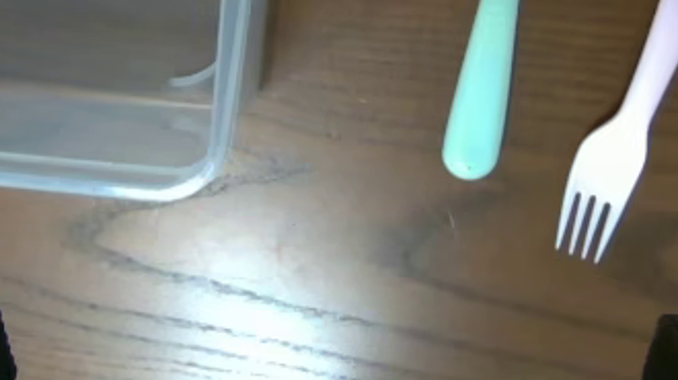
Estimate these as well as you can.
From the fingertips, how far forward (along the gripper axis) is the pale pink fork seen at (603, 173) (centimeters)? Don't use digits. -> sixteen centimetres
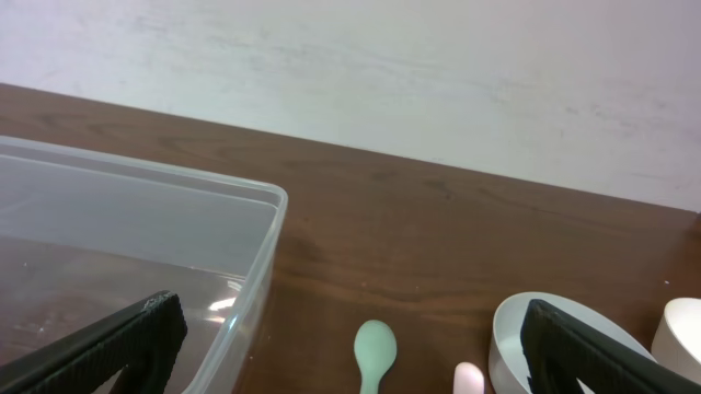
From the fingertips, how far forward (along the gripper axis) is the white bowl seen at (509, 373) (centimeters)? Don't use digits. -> nine centimetres
